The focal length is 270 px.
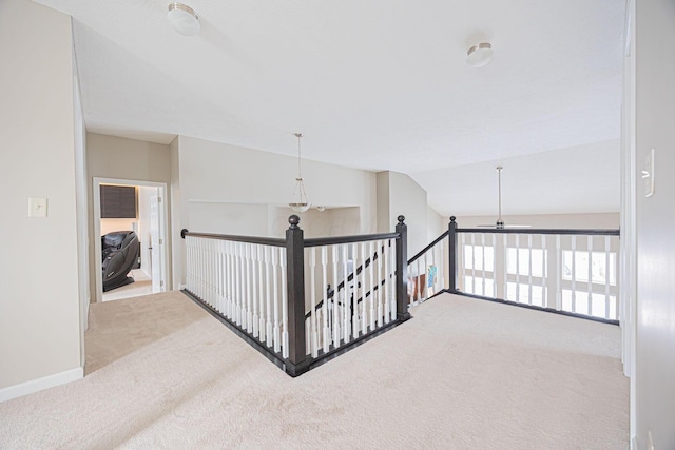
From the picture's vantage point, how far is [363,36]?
77.9 inches

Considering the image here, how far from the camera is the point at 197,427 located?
1.40 meters

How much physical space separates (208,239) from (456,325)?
296cm

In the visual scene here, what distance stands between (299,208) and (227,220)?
2.02 meters

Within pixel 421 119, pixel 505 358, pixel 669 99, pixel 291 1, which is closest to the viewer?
pixel 669 99

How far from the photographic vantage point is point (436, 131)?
400 cm

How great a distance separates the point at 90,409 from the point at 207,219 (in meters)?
4.09

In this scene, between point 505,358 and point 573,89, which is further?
point 573,89

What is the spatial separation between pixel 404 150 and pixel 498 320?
3.30m

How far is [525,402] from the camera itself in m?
1.54

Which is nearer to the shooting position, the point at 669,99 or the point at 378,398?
the point at 669,99

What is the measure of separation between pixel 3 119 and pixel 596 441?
3.56 meters

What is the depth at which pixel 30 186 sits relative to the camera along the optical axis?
167 centimetres

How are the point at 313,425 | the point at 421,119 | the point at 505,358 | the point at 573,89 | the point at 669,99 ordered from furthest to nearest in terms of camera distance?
1. the point at 421,119
2. the point at 573,89
3. the point at 505,358
4. the point at 313,425
5. the point at 669,99

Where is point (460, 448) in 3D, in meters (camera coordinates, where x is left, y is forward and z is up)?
(-0.56, 1.25, -1.02)

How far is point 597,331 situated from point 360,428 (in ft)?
7.89

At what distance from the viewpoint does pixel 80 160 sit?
2533 mm

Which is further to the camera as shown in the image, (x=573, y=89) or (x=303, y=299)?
(x=573, y=89)

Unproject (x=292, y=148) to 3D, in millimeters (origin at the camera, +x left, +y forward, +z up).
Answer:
(809, 4930, 1389)

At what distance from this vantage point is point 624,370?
1727 mm

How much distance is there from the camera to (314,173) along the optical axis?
5953 mm

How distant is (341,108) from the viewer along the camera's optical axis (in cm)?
321

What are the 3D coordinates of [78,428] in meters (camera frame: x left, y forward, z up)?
(1.34, 1.41, -1.05)
